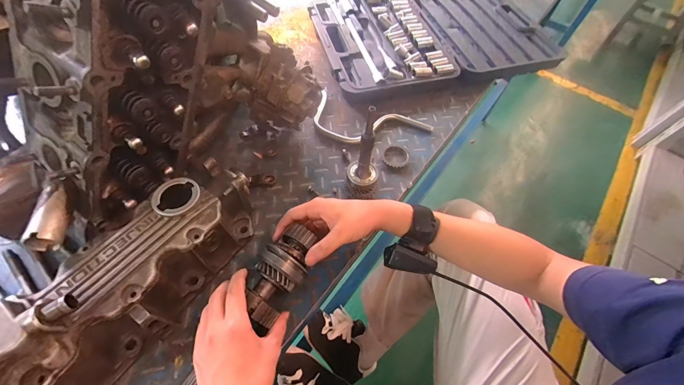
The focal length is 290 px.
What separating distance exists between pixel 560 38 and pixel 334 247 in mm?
2065

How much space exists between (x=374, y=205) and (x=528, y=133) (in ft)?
5.265

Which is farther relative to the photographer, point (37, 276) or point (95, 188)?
point (37, 276)

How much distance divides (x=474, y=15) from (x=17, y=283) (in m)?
1.099

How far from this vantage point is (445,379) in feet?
1.618

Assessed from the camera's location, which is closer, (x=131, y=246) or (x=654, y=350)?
(x=654, y=350)

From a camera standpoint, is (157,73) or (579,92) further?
(579,92)

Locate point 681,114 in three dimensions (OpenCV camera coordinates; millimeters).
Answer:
(1662, -383, 1414)

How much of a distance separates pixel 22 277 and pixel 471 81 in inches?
34.93

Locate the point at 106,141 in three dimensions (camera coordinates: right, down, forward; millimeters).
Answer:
(-259, -57, 319)

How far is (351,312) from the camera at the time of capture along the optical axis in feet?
3.145

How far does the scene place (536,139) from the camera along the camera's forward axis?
1.609 m

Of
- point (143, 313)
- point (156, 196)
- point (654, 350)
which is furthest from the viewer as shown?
point (156, 196)

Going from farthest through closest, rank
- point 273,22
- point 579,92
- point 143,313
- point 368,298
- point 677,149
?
point 579,92, point 677,149, point 273,22, point 368,298, point 143,313

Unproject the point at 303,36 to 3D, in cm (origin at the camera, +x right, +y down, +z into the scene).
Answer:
(-10.1, -41.0, 75.8)

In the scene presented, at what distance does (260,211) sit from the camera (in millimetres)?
471

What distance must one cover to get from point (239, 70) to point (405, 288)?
1.788 ft

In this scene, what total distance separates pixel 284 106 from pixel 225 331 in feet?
1.123

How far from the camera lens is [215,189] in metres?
0.416

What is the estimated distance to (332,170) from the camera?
1.723ft

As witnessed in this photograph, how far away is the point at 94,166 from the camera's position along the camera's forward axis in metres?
0.320

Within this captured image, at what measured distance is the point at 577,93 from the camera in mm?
1806

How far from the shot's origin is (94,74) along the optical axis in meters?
0.266
